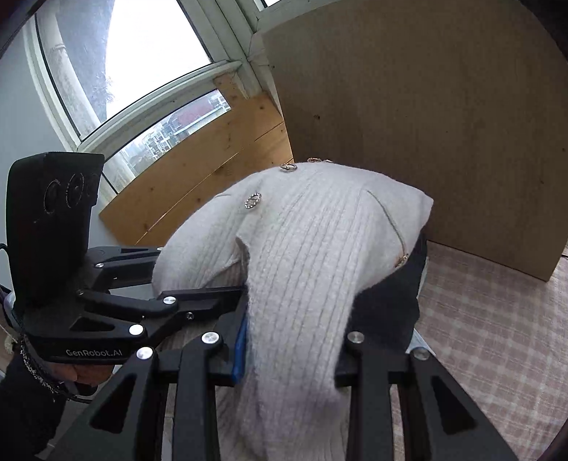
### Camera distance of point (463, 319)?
0.187 metres

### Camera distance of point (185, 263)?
0.122 metres

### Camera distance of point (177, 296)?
0.116 metres

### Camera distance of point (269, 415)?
0.073 metres

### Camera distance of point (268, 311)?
0.090 metres

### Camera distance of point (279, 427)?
0.071 metres

